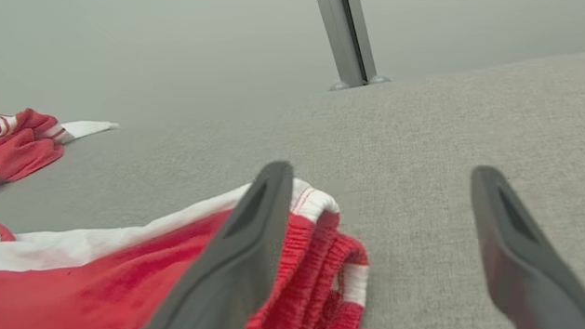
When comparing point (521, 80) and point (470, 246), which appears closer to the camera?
point (470, 246)

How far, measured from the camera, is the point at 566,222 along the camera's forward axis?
0.721 ft

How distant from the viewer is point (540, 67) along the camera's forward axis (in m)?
0.380

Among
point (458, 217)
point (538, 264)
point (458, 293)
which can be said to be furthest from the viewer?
point (458, 217)

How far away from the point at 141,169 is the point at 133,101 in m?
0.507

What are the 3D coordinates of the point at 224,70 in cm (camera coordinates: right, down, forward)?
(-11.2, -16.2, 81.1)

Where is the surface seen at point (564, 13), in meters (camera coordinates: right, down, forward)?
(0.391, -0.221, 0.593)

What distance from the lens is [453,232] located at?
242 millimetres

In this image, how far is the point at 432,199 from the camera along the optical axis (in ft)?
0.883

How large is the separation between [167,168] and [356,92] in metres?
0.183

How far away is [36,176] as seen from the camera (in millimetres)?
510

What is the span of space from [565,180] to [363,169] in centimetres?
13.3

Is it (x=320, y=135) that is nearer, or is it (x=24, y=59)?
(x=320, y=135)

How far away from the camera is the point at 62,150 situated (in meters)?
0.555

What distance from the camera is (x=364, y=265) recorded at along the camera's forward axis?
224 mm

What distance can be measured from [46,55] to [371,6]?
0.589m

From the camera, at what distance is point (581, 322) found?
0.062m

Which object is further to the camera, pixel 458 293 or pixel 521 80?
pixel 521 80

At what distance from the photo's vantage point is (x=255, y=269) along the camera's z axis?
3.38 inches

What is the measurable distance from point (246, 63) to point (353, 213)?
21.97 inches

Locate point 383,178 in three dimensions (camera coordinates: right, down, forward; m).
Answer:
(0.061, 0.010, 0.302)

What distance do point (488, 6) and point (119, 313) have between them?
623 millimetres

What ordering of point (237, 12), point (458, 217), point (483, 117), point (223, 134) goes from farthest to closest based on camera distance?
point (237, 12), point (223, 134), point (483, 117), point (458, 217)
